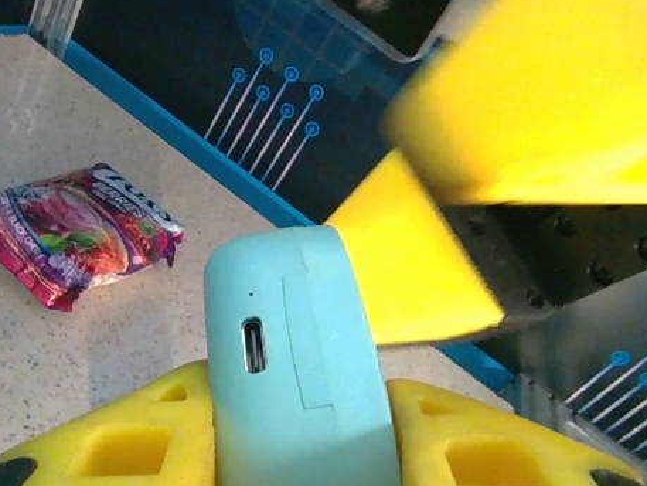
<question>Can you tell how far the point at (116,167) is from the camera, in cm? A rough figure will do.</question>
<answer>54</answer>
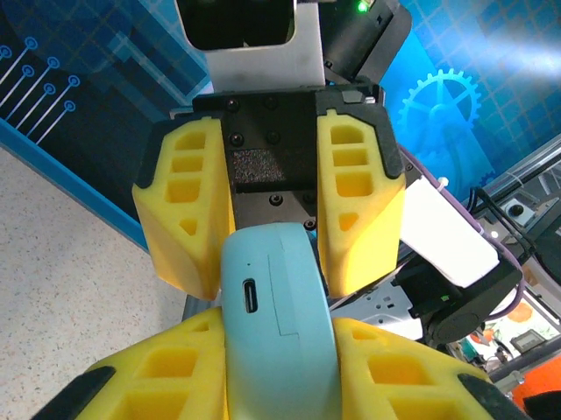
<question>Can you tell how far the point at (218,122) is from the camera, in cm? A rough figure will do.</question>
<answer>13</answer>
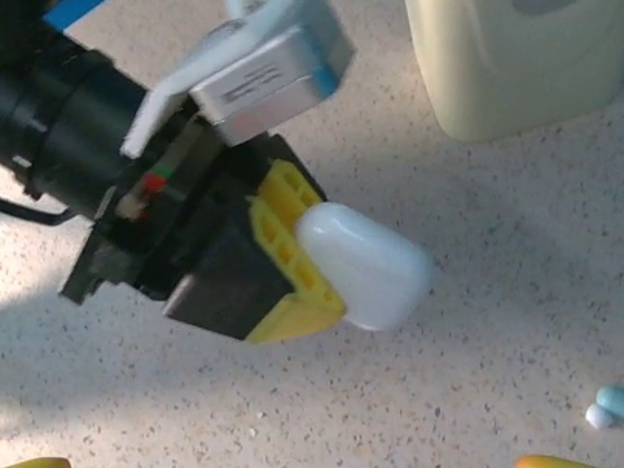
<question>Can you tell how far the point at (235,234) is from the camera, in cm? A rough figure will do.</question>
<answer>21</answer>
